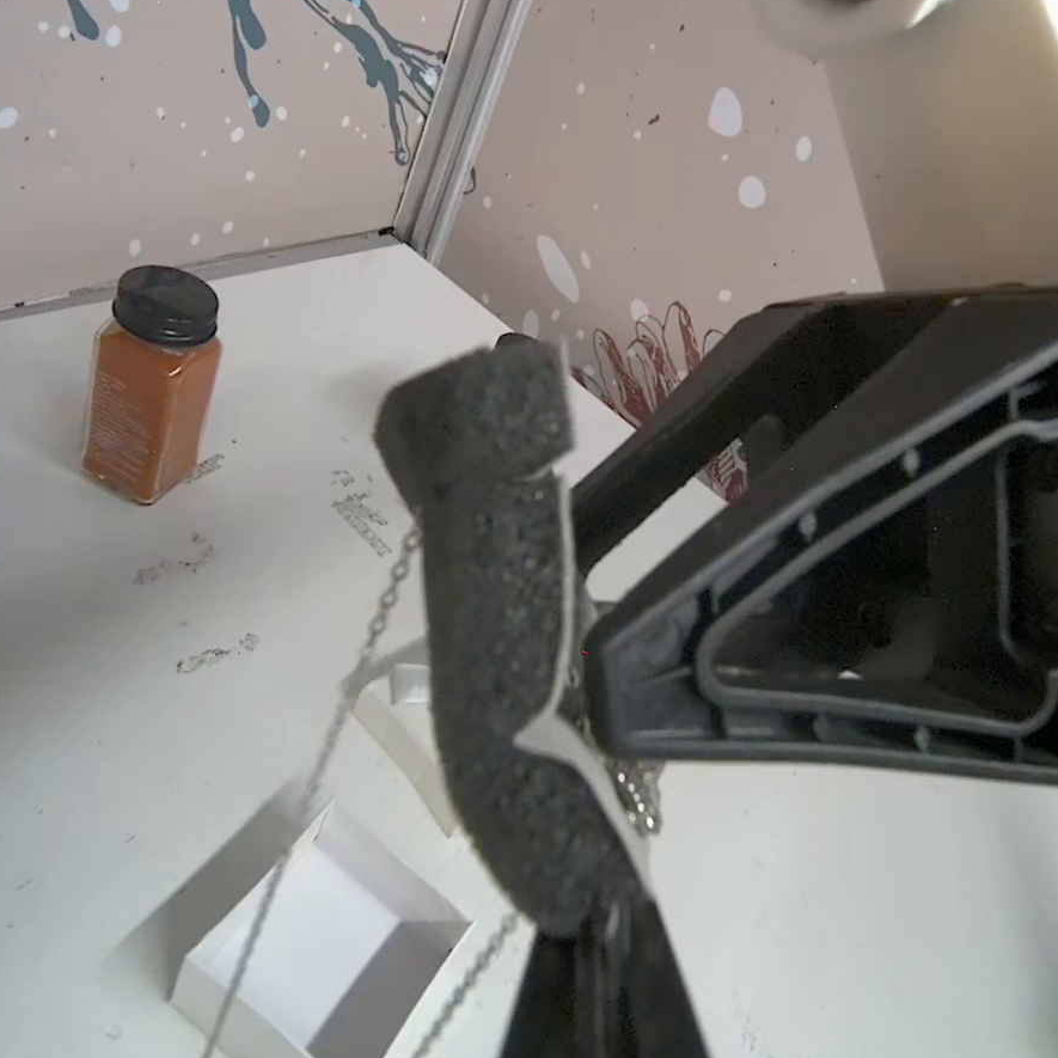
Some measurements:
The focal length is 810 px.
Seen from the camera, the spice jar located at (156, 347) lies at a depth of 36.5 centimetres.
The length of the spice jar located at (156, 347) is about 11.1 centimetres.
